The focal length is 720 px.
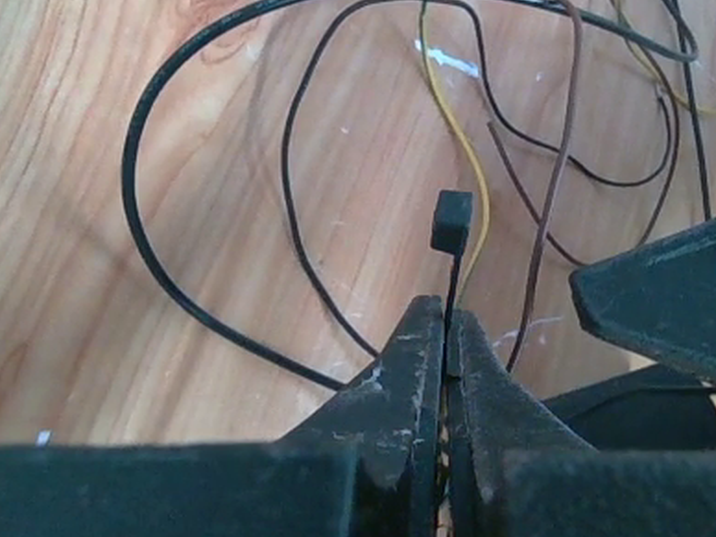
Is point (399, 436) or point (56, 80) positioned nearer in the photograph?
point (399, 436)

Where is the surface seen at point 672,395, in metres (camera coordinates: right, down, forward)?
(0.099, 0.041, 0.220)

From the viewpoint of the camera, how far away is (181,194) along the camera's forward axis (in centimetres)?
17.9

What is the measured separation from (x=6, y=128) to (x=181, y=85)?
0.132 feet

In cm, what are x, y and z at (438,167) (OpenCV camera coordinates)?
(2.5, -3.1, 22.0)

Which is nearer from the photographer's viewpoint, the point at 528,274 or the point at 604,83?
the point at 528,274

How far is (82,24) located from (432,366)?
121 millimetres

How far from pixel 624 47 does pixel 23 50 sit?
215 mm

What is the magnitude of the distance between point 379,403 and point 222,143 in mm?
111

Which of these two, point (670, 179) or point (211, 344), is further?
point (670, 179)

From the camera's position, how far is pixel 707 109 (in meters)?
0.302

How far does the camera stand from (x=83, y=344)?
165mm

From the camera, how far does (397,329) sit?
127mm

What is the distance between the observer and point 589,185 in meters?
0.255

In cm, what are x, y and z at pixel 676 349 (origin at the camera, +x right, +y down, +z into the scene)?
(5.6, 1.4, 12.2)

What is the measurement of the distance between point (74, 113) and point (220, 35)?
1.67 inches

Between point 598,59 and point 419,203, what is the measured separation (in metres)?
0.108

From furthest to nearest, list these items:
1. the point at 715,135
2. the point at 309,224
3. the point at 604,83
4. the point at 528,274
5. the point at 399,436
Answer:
the point at 715,135 → the point at 604,83 → the point at 528,274 → the point at 309,224 → the point at 399,436

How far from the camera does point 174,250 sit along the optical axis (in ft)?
0.581

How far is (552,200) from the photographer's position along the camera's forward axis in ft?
0.788

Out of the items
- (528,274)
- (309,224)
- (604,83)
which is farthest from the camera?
(604,83)

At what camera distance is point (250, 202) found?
0.616 feet

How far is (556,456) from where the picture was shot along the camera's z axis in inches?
1.33
